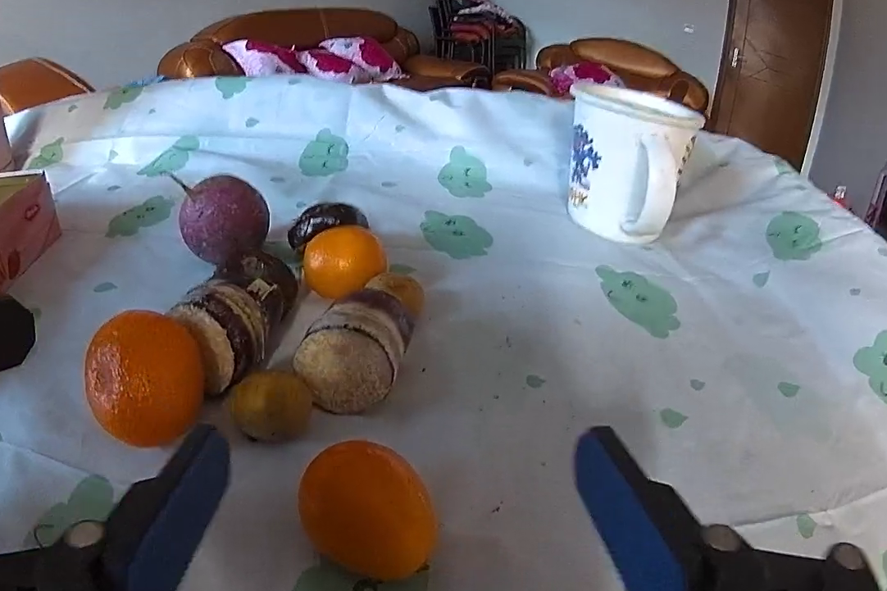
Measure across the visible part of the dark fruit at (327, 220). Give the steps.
Actual size ≈ 4.2 cm
Opposite edges: (287, 235), (359, 210)
Size in pixels = √((359 − 287)² + (235 − 210)²) = 76 px
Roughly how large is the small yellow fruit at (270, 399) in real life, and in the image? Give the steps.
Actual size ≈ 2.4 cm
Opposite edges: (270, 370), (270, 442)
Size in pixels = 442 − 370 = 72 px
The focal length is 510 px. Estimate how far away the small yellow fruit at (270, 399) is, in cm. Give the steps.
Depth = focal length × actual size ÷ size in pixels = 510 × 2.4 ÷ 72 = 17.0 cm
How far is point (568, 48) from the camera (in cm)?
340.6
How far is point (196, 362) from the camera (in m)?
0.16
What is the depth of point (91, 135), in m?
0.44
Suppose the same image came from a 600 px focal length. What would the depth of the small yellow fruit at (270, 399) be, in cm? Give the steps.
Depth = focal length × actual size ÷ size in pixels = 600 × 2.4 ÷ 72 = 20.0 cm
